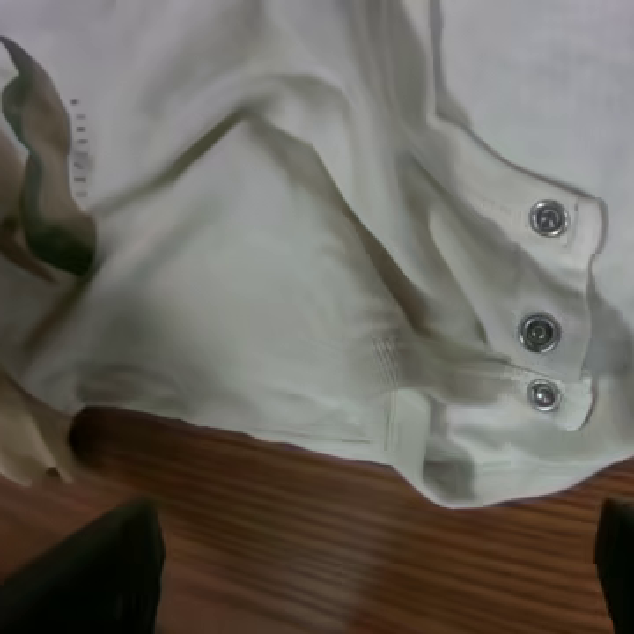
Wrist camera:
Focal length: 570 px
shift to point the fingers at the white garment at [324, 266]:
left: 2 cm, up: 1 cm
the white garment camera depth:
17 cm
